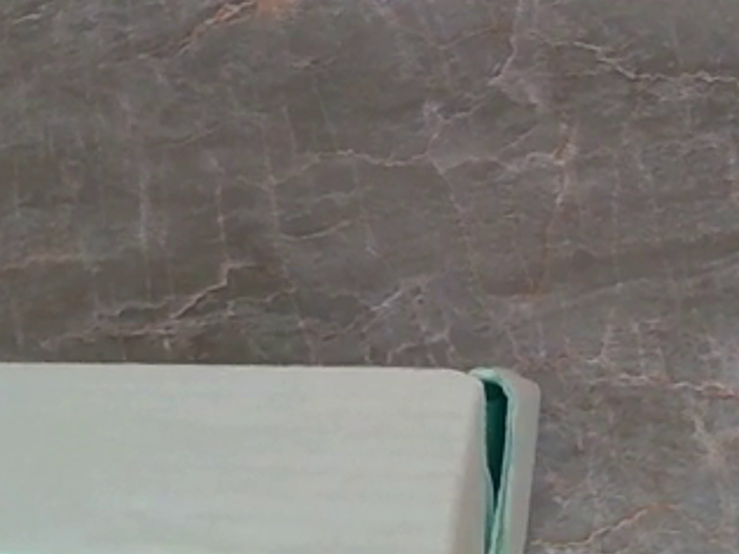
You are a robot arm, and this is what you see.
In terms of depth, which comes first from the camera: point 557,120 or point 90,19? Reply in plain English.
The nearer to the camera, of point 557,120 and point 90,19, is point 557,120.

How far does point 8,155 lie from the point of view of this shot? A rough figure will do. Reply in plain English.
Point 8,155 sits 257 millimetres from the camera.

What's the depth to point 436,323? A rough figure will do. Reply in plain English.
From the lens, point 436,323 is about 217 millimetres away.

